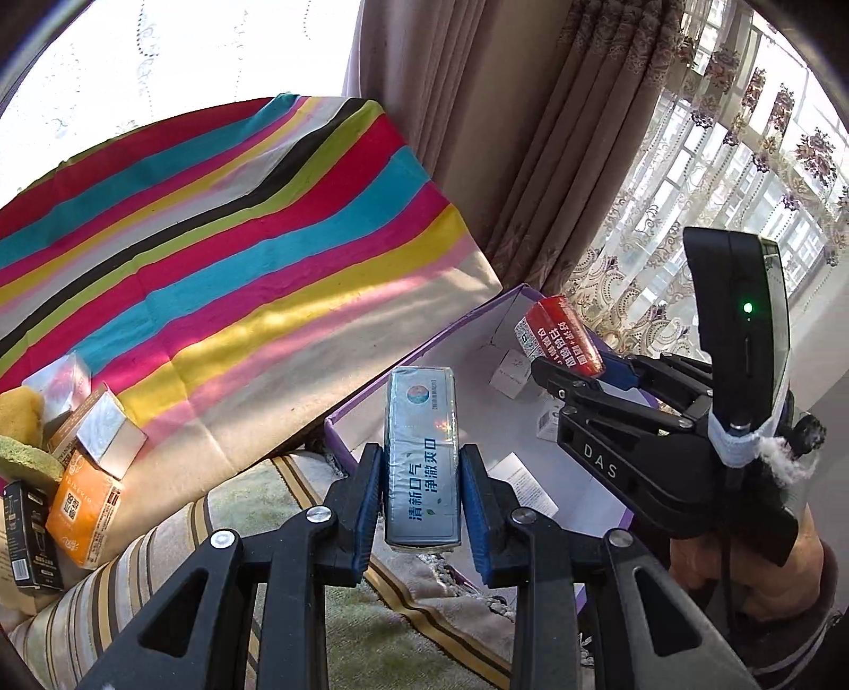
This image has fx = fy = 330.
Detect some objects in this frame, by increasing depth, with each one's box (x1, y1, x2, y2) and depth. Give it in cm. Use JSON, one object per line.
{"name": "colorful striped cloth", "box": [0, 94, 499, 556], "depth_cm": 29.8}
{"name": "small white box", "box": [488, 452, 559, 519], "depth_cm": 30.2}
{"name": "small white box", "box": [489, 349, 531, 399], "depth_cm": 39.1}
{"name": "purple white storage bin", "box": [325, 286, 632, 590], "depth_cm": 41.8}

